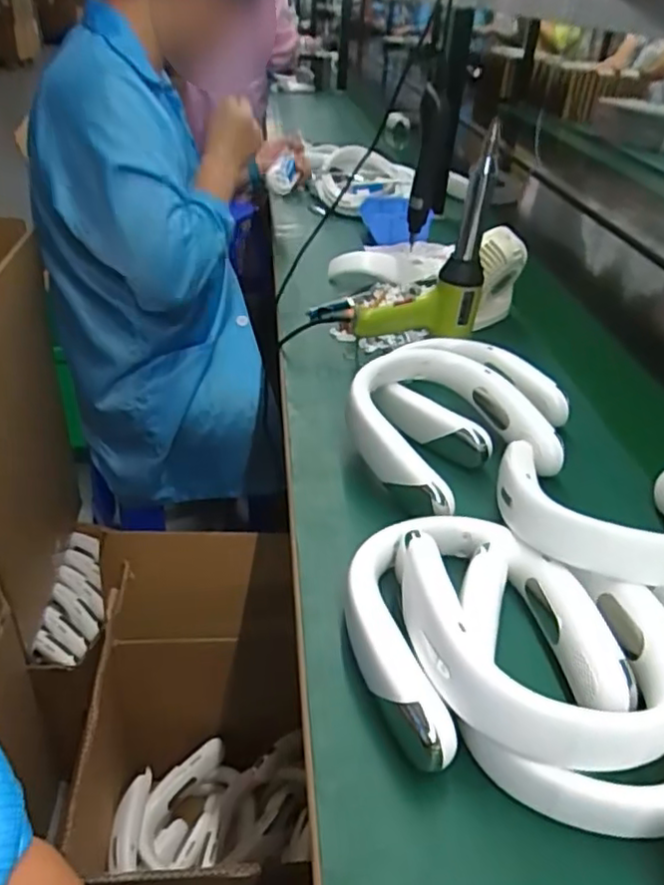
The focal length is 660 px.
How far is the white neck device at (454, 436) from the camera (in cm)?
68.8
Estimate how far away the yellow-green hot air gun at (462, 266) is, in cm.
81.3
